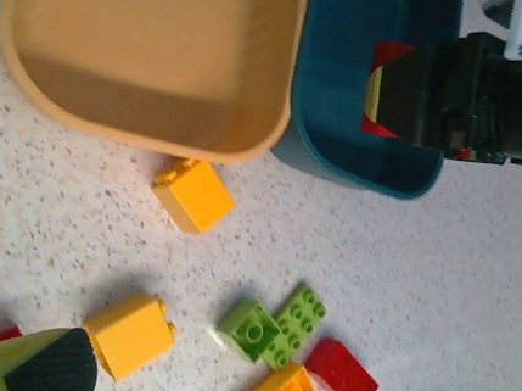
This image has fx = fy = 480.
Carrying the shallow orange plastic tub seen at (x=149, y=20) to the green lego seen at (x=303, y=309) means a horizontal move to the right in the frame.
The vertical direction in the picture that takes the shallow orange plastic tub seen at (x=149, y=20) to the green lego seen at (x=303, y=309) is down.
